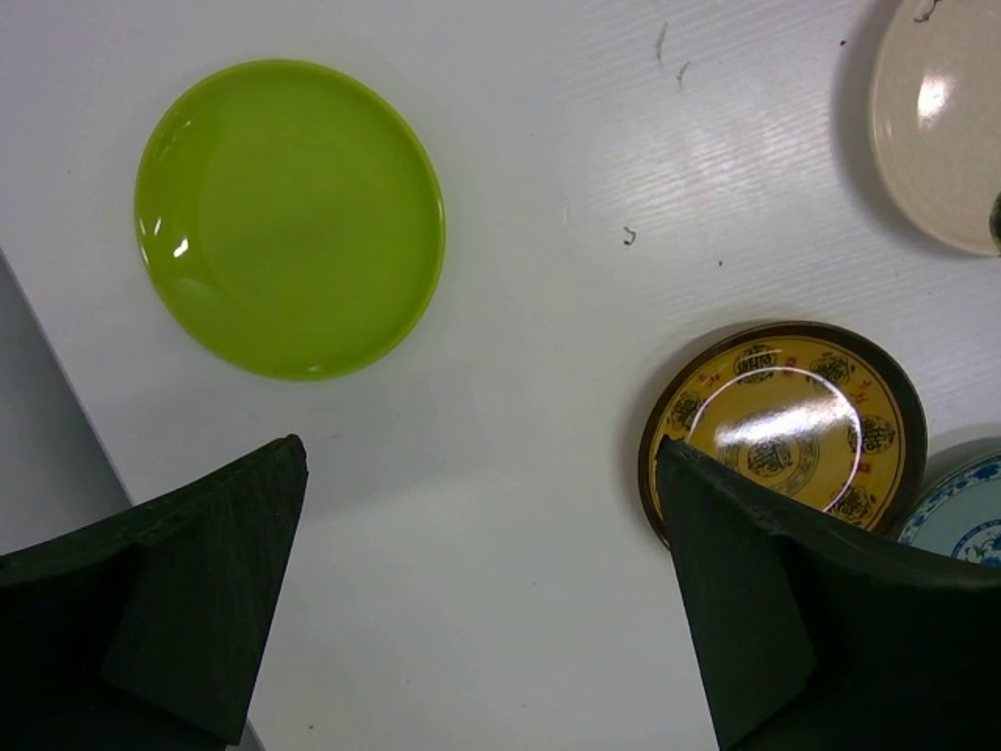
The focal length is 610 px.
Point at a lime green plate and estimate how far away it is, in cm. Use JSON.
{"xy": [290, 218], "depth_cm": 30.5}
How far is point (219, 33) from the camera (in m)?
0.289
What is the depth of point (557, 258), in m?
0.313
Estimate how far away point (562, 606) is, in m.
0.363
